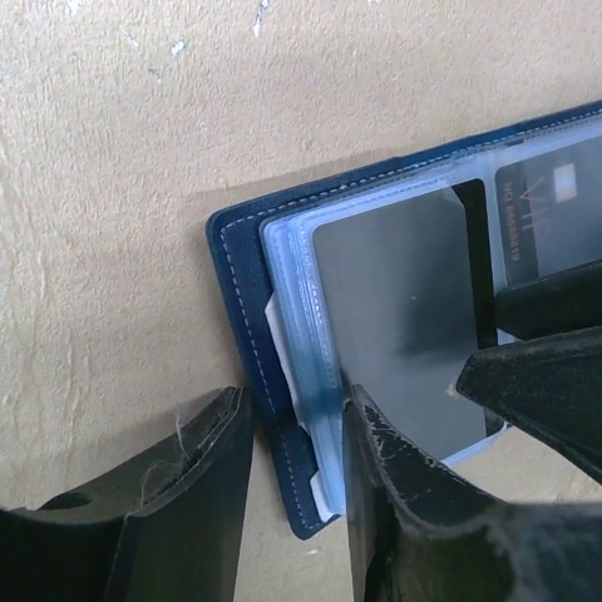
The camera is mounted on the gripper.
- If the grey card at (391, 250) were turned to face the thin credit card at (565, 200), would it be facing to the left or right in the photo?
= right
- After exchanging the two side halves of this picture, would the right half contain the thin credit card at (565, 200)?
= no
